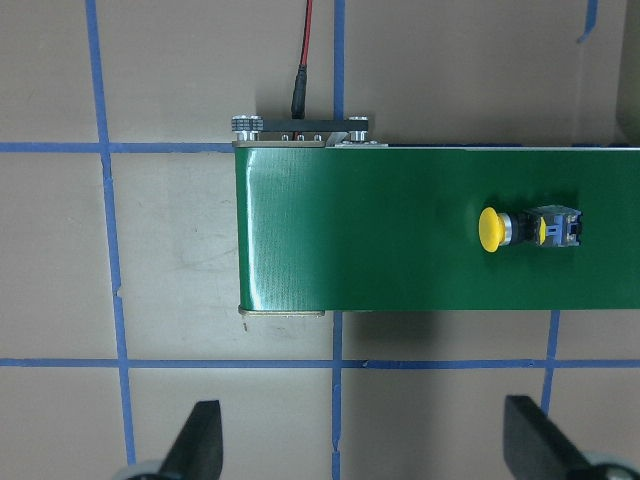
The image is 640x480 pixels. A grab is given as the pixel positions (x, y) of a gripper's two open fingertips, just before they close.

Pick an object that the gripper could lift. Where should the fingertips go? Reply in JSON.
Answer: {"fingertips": [[521, 253], [525, 197]]}

